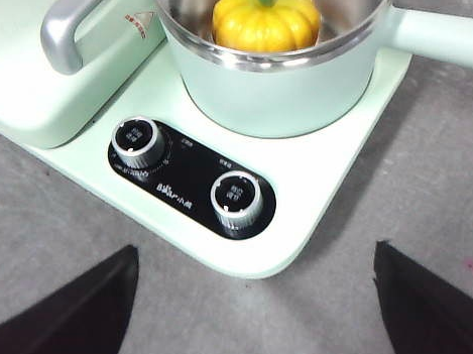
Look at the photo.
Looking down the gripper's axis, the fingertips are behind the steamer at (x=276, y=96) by 17.2 cm.
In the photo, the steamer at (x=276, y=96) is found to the right of the gripper.
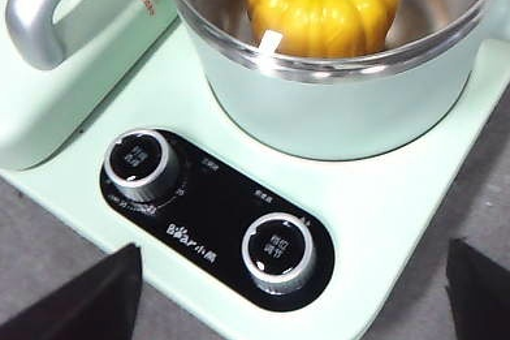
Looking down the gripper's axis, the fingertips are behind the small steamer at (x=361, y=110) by 13.5 cm.
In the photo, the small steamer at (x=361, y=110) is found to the right of the gripper.
